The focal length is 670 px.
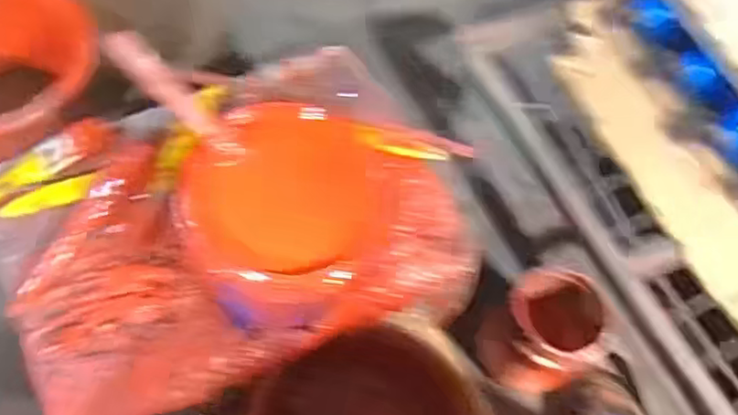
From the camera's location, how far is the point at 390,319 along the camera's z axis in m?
0.646

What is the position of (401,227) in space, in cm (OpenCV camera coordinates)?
(2.6, 1.8, 59.4)

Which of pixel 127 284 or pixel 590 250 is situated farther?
pixel 590 250

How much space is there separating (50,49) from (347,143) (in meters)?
0.351

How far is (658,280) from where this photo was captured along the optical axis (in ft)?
2.310

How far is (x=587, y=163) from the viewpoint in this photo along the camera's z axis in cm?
74.7

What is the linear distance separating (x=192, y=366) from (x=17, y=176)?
0.761 ft

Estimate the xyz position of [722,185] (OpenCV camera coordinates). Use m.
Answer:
(0.368, -0.021, 0.762)

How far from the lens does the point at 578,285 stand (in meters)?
0.663

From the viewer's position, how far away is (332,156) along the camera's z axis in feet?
1.740

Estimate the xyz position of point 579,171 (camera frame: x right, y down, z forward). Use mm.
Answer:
(218, -37, 742)

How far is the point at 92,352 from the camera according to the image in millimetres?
498

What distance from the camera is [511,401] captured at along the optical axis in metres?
0.722

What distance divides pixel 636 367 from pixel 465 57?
1.252ft

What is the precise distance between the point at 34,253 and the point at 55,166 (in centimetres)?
7.8

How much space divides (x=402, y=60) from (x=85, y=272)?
52.2 centimetres

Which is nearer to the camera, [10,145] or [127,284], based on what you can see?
[127,284]

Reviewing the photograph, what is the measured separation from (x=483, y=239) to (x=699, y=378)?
0.260m

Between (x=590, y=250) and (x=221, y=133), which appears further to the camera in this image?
(x=590, y=250)

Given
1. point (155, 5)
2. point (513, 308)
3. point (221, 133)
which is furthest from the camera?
point (155, 5)

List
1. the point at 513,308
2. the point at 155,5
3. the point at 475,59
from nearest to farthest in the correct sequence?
the point at 513,308, the point at 475,59, the point at 155,5

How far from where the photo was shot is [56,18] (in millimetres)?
656

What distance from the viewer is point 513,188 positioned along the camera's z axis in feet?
2.773
